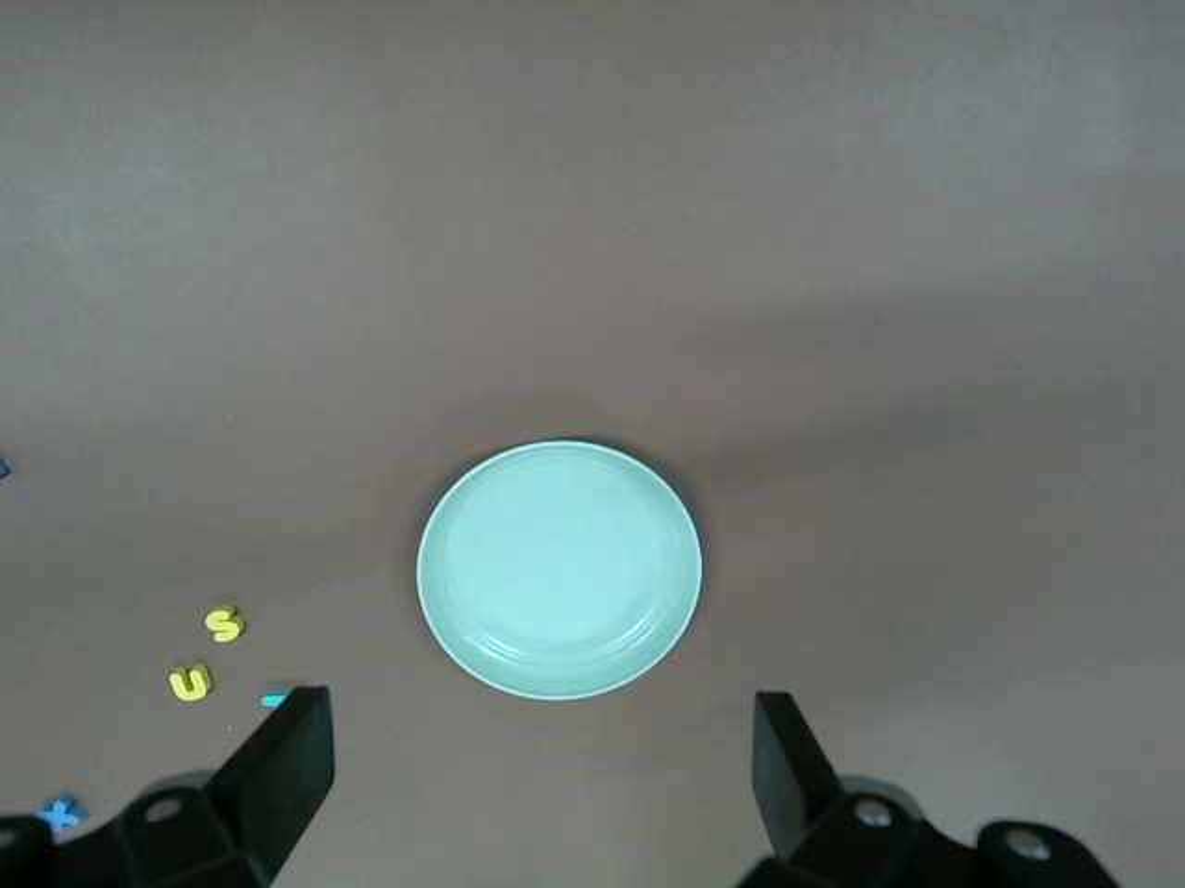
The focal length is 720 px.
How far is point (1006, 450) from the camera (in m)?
0.523
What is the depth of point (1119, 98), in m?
0.460
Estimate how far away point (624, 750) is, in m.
0.574
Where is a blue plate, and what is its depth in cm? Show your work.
Pixel: (558, 572)
Opposite edges: (417, 569), (700, 569)
Apparent size = 700 - 417 = 283 px
True size ≈ 19.8 cm
Depth = focal length * true size / apparent size = 720 * 19.8 / 283 = 50.4 cm
